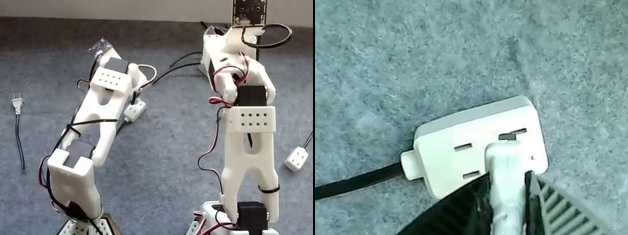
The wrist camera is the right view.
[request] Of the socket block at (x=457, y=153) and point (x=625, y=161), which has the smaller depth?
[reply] The closer one is the socket block at (x=457, y=153).
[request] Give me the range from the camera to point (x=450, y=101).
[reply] Close to 6.9 in.
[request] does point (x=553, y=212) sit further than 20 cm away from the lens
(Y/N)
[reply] N
